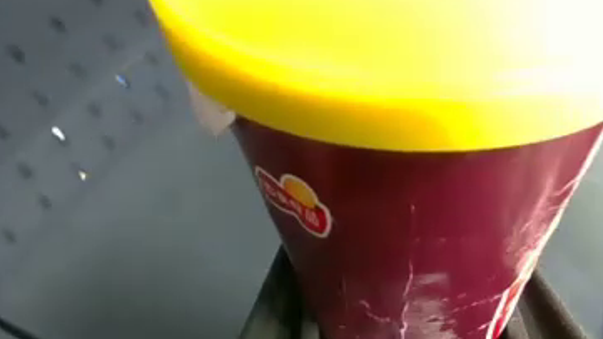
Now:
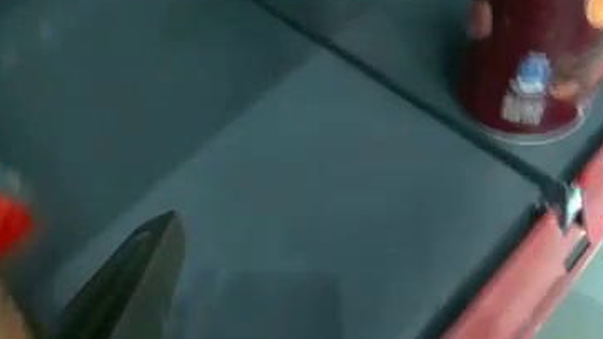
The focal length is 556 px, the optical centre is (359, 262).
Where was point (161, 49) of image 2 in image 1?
out of view
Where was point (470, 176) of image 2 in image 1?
out of view
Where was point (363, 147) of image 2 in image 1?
out of view
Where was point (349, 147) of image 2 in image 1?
out of view
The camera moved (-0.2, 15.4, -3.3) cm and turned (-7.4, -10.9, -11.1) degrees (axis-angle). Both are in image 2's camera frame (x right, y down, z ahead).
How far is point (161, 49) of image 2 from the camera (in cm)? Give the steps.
Match in image 1: out of view, so can't triangulate
Depth by eye: about 29.3 cm
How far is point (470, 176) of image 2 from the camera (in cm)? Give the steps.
Match in image 1: out of view, so can't triangulate
Depth by eye: about 25.2 cm
